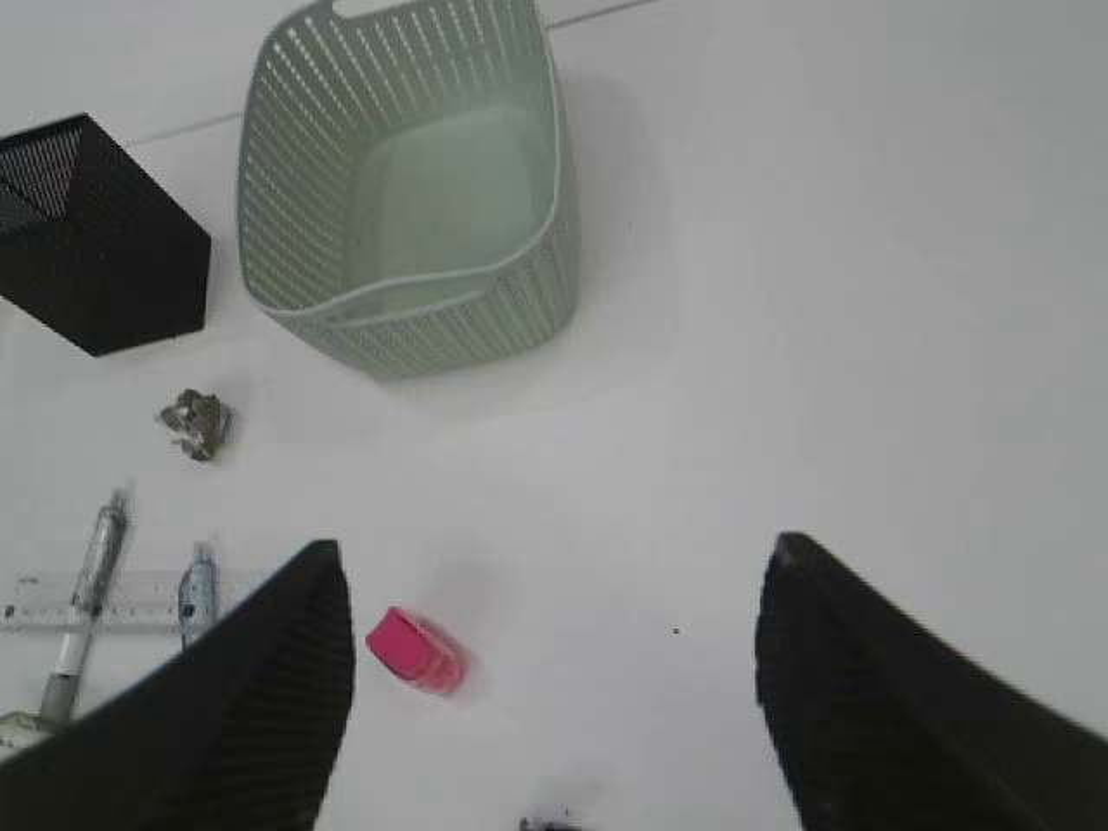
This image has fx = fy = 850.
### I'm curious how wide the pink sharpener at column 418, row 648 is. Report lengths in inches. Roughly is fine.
1 inch

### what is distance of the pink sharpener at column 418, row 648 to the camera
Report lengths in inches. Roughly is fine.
13 inches

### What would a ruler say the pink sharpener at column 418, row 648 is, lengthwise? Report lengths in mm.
43 millimeters

